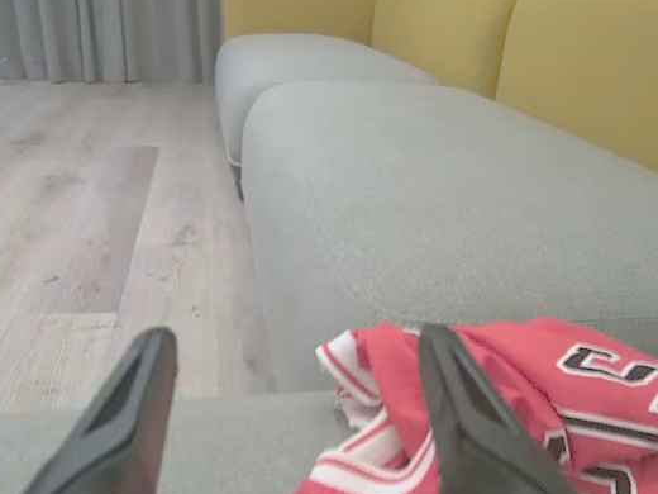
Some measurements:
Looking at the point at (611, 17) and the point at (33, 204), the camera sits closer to the point at (611, 17).
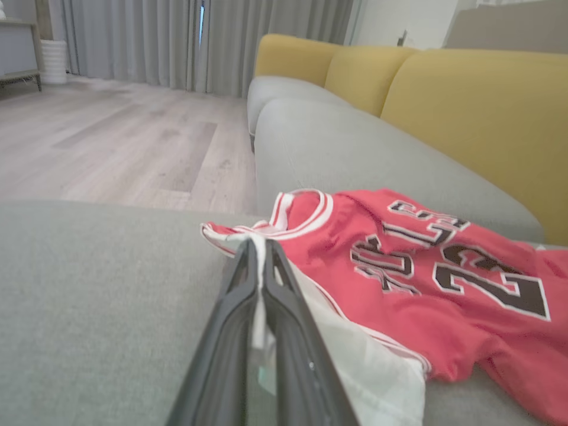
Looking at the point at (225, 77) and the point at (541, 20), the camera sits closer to the point at (541, 20).
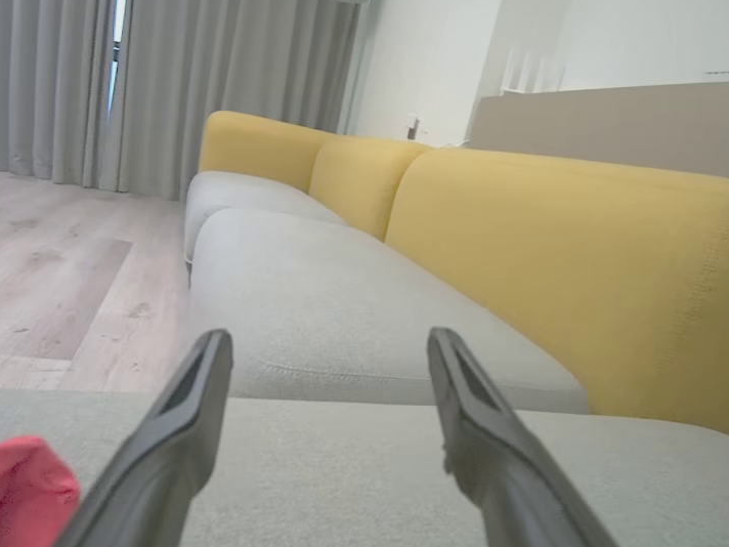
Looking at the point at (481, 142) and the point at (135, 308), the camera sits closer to the point at (135, 308).
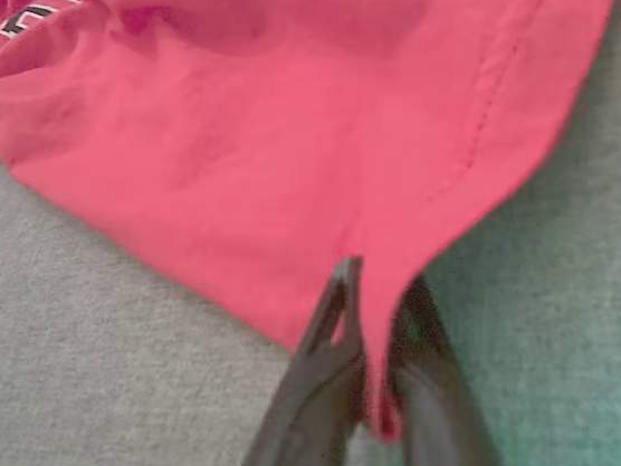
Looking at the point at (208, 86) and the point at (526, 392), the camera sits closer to the point at (526, 392).
